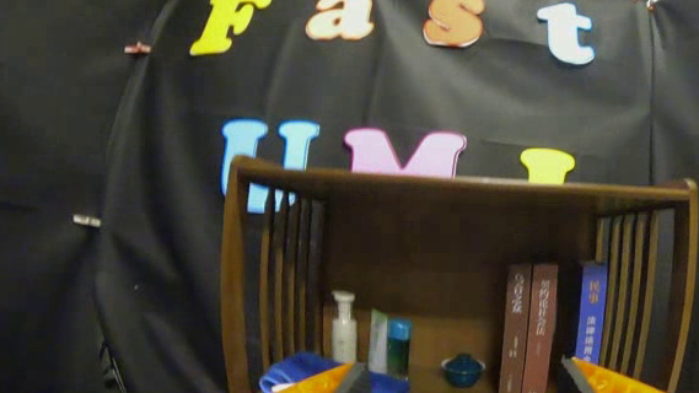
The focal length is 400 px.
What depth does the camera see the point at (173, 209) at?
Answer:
around 125.3 cm
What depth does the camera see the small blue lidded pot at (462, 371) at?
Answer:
around 59.2 cm
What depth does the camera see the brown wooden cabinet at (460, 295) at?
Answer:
around 72.0 cm
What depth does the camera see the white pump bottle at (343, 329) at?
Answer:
around 65.3 cm
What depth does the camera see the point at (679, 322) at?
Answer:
around 31.2 cm
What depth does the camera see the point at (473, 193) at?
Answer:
around 46.4 cm
